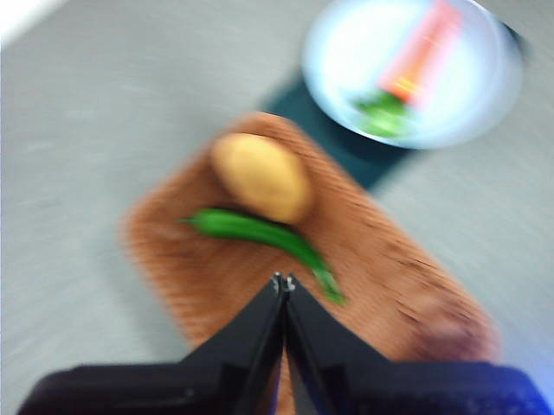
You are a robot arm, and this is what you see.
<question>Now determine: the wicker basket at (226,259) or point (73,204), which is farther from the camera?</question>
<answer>Point (73,204).</answer>
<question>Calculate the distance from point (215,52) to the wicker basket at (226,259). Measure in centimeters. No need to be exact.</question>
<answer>About 27 cm.</answer>
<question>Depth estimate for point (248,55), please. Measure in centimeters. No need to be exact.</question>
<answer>About 49 cm.</answer>
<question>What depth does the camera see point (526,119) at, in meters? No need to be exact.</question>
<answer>About 0.40 m.</answer>
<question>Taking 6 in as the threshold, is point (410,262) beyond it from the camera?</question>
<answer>Yes.</answer>
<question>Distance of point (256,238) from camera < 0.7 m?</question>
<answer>Yes.</answer>
